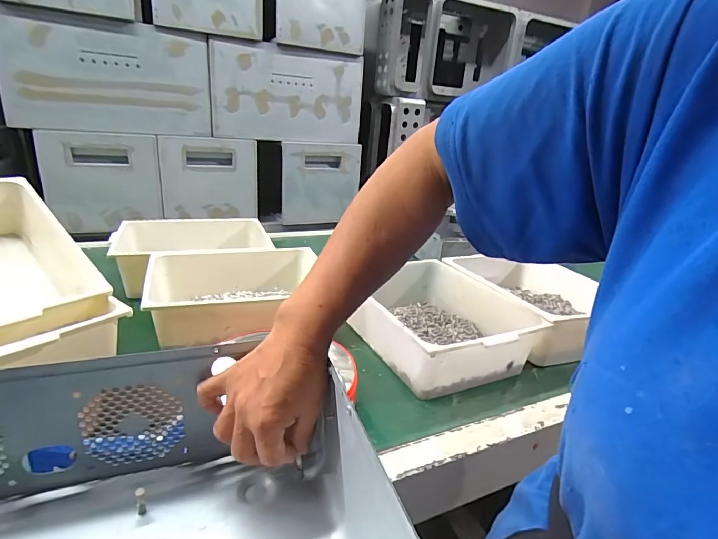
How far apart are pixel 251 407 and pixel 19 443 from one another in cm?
18.7

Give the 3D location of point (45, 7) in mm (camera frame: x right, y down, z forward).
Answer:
(-831, -696, 1088)

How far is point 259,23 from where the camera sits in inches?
52.42

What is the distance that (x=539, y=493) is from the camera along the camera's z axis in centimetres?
30.8

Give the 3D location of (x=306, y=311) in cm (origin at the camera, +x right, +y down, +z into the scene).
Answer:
(-4.0, 3.3, 31.6)

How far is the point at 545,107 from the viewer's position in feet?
0.79

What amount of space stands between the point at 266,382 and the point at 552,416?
522 mm

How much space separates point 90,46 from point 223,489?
52.51 inches

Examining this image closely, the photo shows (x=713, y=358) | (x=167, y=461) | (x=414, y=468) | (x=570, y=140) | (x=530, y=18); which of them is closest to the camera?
(x=713, y=358)

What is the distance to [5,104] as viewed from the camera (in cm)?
113.9

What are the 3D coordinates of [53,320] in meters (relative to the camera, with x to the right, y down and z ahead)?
(-0.461, 0.077, 0.619)

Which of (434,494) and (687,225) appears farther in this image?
(434,494)

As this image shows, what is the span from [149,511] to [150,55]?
1.32 metres

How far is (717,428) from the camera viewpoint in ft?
0.46

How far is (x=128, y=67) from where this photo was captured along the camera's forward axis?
4.011 ft

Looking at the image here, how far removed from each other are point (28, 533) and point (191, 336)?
420mm

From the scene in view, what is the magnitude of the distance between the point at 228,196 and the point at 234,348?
1.18m

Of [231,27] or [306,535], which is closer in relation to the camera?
[306,535]

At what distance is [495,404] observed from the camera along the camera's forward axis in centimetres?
68.3

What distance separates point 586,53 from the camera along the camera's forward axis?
0.713 feet

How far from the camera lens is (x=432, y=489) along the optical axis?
548mm

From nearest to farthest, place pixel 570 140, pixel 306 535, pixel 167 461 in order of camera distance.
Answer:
pixel 570 140 → pixel 306 535 → pixel 167 461
